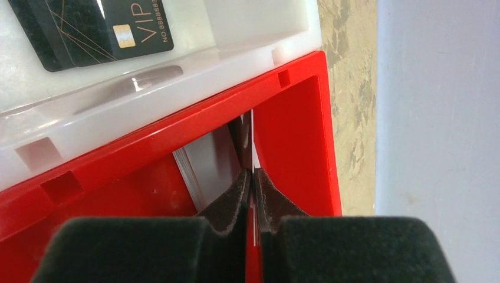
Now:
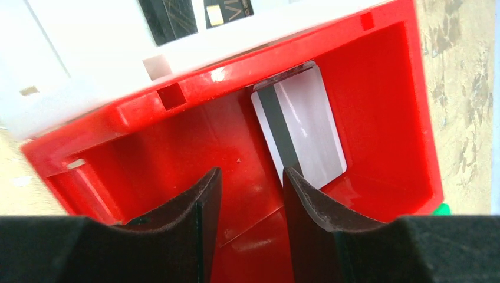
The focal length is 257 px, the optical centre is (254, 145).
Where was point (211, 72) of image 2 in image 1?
moved
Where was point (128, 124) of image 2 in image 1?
moved
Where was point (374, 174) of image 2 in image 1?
hidden
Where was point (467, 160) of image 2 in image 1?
[356, 157]
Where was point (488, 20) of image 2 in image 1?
[370, 30]
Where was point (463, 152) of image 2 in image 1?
[353, 151]
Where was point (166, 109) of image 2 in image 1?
moved
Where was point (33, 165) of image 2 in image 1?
out of view
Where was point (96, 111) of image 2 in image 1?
moved
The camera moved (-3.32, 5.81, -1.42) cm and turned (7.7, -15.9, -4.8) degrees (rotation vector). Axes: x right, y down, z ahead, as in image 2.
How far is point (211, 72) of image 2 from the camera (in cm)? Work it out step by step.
Same point in image 1: it moved, so can't triangulate
Depth by eye: about 8.3 cm
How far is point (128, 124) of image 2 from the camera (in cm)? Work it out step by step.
Same point in image 1: it moved, so can't triangulate
Depth by eye: about 7.5 cm
